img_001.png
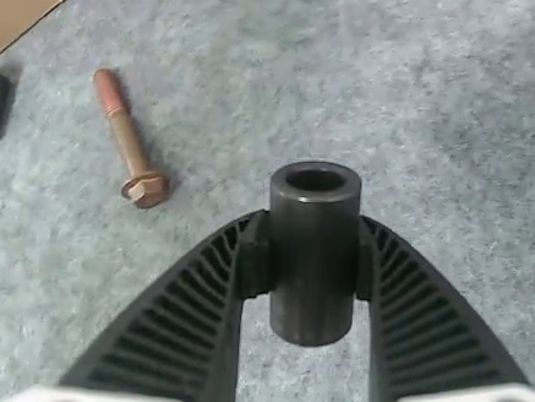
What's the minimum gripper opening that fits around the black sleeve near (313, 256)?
1.7 cm
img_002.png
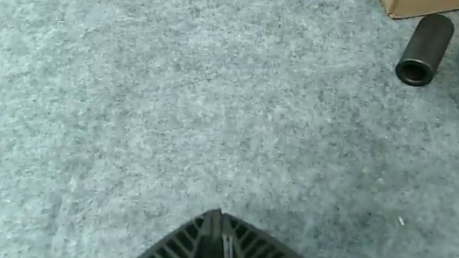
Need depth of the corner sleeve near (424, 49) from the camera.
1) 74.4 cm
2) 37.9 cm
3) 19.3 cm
3
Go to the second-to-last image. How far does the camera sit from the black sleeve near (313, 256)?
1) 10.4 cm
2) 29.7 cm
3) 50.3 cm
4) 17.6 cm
1
